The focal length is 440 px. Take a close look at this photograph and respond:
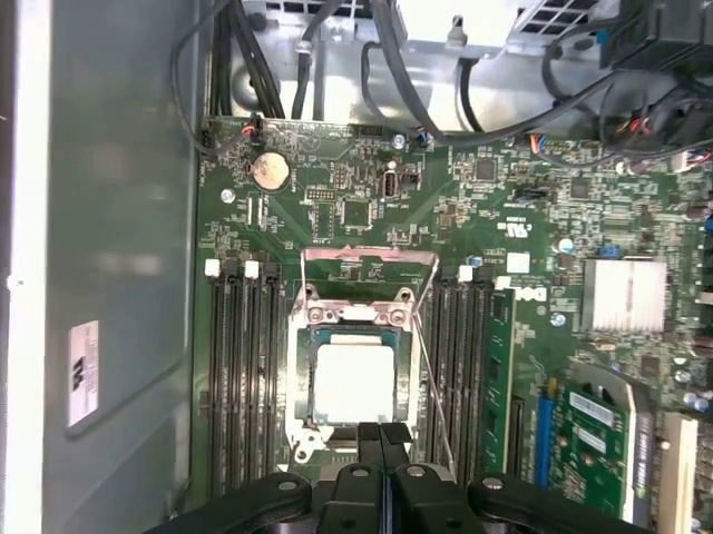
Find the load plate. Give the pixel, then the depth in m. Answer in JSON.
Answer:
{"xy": [369, 268], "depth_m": 0.257}

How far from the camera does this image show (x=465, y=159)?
10.19 inches

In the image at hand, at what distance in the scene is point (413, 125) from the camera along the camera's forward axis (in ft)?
0.88

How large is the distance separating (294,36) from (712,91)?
0.23 metres

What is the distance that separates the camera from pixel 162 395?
0.21 metres

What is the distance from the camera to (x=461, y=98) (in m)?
0.26

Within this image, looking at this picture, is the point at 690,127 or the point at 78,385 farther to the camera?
the point at 690,127

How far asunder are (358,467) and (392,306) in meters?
0.15

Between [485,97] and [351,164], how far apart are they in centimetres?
9.6

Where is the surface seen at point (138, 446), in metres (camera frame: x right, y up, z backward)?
(-0.093, -0.075, -0.188)

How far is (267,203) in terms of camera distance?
25.1 centimetres

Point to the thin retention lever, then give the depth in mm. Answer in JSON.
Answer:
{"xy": [432, 377], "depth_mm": 259}

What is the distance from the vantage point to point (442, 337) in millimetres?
259

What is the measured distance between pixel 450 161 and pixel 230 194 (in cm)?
12.8

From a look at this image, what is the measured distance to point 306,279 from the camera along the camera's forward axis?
253 millimetres

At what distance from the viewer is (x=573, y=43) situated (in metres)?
0.27

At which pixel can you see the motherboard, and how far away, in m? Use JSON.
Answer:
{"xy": [334, 210], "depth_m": 0.254}

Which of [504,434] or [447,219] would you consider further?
[447,219]

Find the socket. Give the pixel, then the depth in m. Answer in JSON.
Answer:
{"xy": [358, 377], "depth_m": 0.249}

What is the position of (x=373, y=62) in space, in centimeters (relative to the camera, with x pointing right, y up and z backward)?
(1.2, 12.8, -26.7)

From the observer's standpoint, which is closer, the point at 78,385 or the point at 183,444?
the point at 78,385
